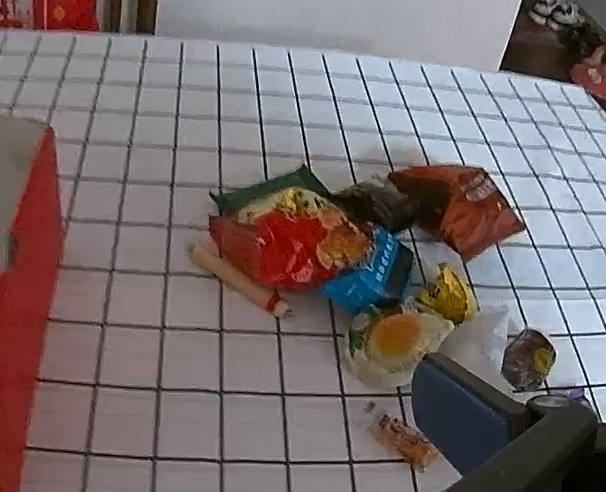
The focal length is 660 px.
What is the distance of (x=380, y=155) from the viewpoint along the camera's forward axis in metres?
0.59

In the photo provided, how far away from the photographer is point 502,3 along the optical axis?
4.532ft

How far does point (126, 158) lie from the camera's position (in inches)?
20.55

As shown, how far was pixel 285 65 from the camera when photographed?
66.6cm

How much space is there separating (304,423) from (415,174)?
0.22 m

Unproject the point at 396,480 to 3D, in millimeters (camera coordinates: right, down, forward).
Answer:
(58, 138, 371)

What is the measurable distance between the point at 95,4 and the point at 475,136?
807 mm

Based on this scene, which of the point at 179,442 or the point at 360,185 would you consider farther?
the point at 360,185

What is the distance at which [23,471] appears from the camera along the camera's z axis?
0.33 metres

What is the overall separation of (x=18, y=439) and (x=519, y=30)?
9.109 feet

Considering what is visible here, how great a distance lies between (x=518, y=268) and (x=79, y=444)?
14.02 inches

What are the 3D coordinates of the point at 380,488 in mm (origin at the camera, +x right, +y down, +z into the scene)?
(48, 140, 366)

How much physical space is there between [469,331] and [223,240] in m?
0.18

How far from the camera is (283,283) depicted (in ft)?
1.36

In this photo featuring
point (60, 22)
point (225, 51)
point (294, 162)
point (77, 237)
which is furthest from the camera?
point (60, 22)

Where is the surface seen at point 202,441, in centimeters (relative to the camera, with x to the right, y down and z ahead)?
(-5.5, 11.2, 36.6)

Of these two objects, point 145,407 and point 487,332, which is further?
point 487,332

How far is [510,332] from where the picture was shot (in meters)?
0.47

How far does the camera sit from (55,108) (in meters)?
0.55

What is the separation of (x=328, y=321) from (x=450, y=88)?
362 millimetres

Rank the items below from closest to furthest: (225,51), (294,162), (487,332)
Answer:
(487,332) < (294,162) < (225,51)

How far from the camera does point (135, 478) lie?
0.34 meters

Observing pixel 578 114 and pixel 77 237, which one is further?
pixel 578 114
